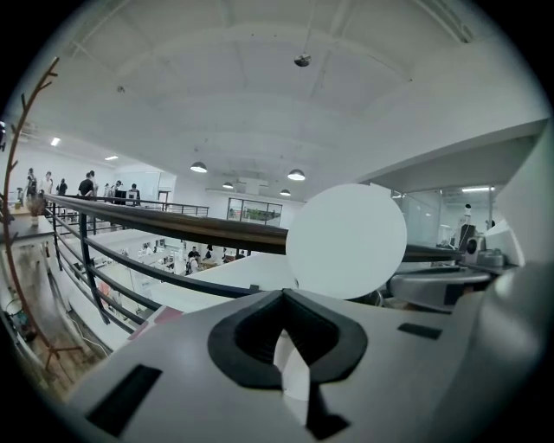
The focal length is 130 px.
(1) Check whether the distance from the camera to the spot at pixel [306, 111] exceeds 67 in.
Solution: yes
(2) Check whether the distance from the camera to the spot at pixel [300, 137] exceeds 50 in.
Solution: yes
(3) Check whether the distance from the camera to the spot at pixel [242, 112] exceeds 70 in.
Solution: yes
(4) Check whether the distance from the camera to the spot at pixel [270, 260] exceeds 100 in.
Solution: no
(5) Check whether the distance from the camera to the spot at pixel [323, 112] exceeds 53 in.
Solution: yes
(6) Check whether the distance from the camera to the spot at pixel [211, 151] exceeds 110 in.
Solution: yes
